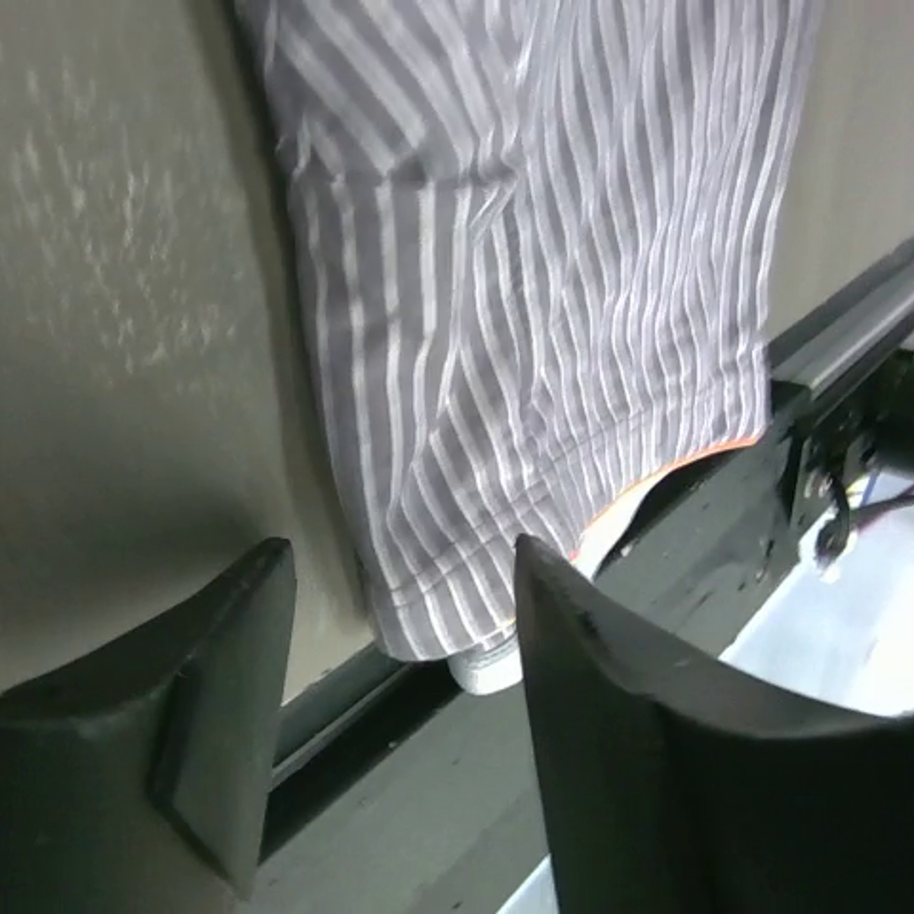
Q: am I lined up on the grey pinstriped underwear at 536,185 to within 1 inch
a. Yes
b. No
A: b. No
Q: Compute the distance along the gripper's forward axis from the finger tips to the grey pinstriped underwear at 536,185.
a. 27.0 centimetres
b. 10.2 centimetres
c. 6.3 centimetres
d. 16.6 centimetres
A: c. 6.3 centimetres
